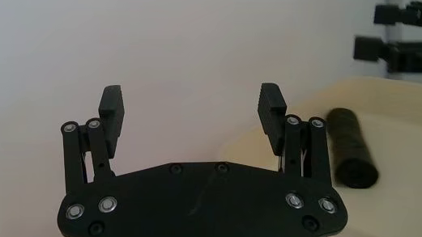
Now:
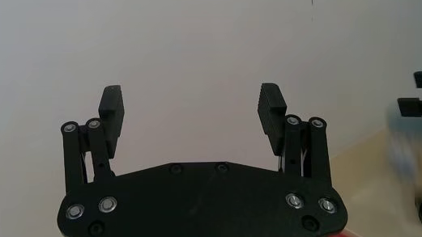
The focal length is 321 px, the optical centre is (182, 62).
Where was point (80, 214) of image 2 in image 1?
on the gripper
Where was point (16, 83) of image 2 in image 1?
out of view
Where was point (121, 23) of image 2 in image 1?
out of view
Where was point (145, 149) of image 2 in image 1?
[58, 113]
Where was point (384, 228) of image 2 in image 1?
hidden
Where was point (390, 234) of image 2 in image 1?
hidden
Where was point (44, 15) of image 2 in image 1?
out of view
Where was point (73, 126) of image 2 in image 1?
on the gripper
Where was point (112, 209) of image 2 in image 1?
on the gripper
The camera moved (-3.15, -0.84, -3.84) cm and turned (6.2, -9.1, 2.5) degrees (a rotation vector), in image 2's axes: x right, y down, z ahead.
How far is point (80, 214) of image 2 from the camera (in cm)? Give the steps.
In image 1: it moves with the camera, so can't triangulate
Estimated depth ≈ 10.4 cm
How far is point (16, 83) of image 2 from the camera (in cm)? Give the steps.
In image 1: out of view, so can't triangulate
Estimated depth ≈ 33.6 cm
